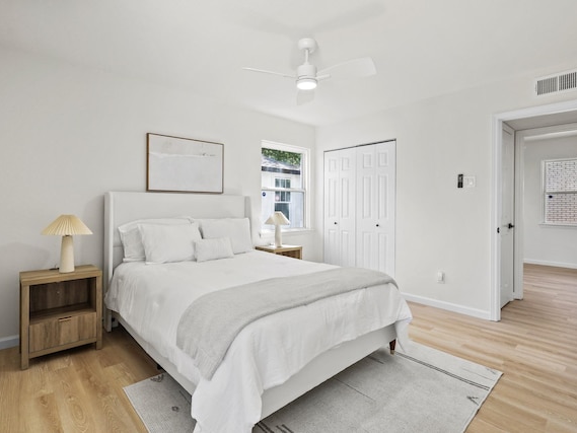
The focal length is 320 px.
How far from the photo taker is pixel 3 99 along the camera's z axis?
258 centimetres

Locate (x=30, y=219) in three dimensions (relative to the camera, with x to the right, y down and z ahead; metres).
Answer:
(-2.24, 0.03, 2.71)

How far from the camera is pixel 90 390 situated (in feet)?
6.74

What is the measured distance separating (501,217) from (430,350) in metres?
1.86

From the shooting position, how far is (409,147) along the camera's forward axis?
4180mm

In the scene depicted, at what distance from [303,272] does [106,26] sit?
93.5 inches

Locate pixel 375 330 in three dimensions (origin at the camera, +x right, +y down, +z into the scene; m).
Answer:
(0.63, 0.82, 2.36)

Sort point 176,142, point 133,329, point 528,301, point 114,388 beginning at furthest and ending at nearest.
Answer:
point 528,301 > point 176,142 > point 133,329 > point 114,388

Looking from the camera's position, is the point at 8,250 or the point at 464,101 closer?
the point at 8,250

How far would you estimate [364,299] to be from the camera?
2.27m

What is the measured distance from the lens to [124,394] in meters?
2.02

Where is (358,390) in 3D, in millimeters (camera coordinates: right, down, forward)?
(459, 1153, 2153)

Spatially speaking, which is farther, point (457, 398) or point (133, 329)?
point (133, 329)

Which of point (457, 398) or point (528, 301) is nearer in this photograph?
point (457, 398)

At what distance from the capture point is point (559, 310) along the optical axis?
3.87m

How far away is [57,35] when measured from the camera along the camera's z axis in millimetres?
2439

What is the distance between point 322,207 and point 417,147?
1712mm

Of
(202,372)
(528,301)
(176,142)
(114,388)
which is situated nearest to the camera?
(202,372)

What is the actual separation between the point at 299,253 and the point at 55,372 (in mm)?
3000

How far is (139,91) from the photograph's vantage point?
3.32 meters

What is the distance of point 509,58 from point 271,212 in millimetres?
3202

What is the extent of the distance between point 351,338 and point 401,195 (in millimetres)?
2640

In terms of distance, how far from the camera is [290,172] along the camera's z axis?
17.0 feet
